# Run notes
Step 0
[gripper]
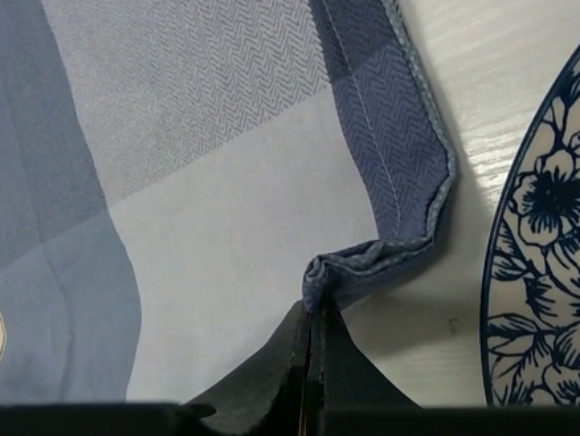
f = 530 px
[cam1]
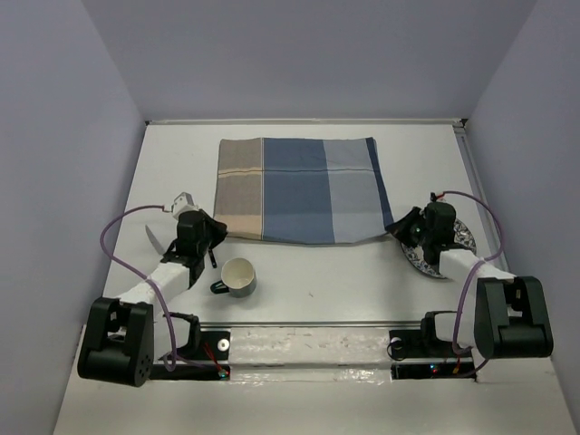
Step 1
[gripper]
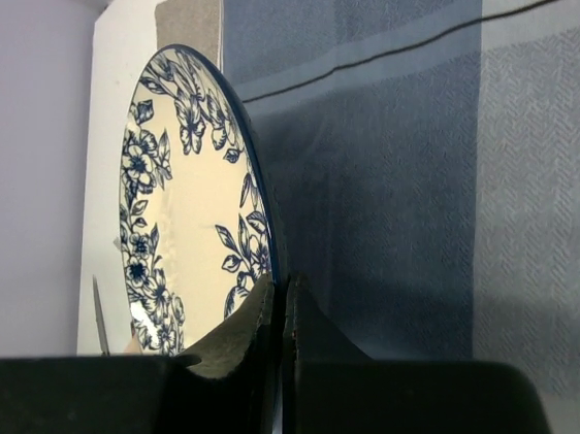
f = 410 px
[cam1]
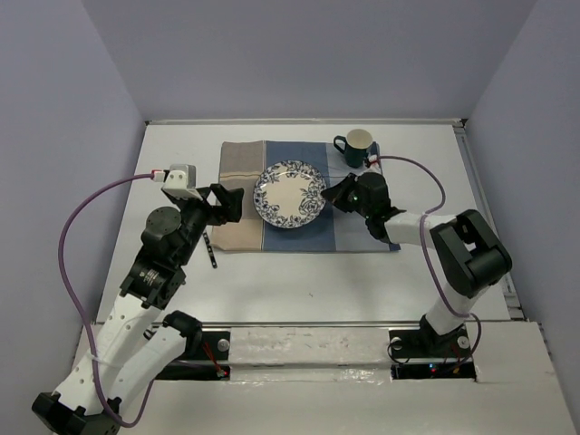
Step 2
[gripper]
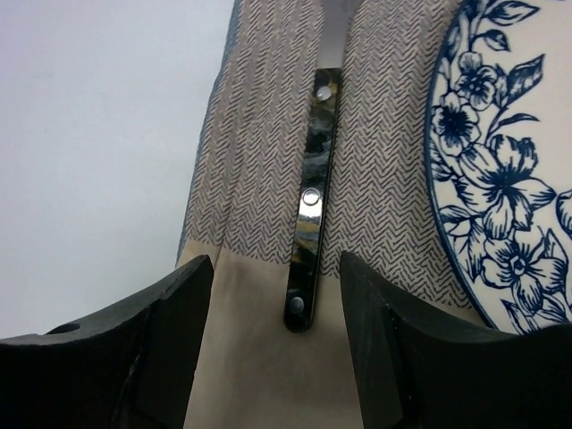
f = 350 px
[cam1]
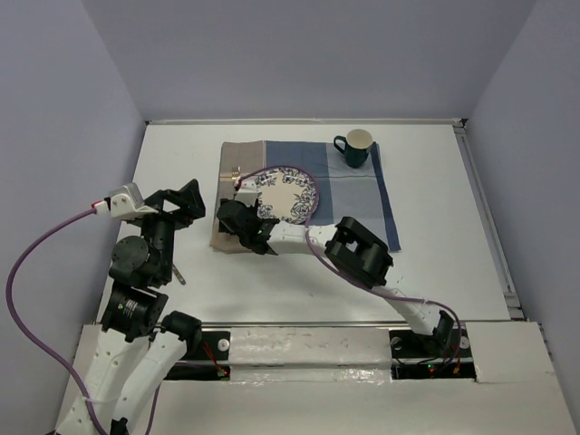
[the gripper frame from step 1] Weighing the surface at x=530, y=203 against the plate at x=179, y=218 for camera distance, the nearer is the surface at x=530, y=203.
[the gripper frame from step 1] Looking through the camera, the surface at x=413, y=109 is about 20.1 cm away.
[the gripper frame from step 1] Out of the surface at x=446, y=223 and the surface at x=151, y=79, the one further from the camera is the surface at x=151, y=79.
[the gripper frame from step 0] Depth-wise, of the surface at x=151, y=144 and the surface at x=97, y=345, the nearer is the surface at x=151, y=144.
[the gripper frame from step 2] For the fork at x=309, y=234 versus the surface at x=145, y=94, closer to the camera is the fork at x=309, y=234.
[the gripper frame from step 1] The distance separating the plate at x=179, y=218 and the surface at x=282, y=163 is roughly 7.6 cm.
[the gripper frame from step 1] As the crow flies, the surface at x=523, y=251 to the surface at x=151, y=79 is 20.6 cm.
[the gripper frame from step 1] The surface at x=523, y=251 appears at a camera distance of 15.7 cm.
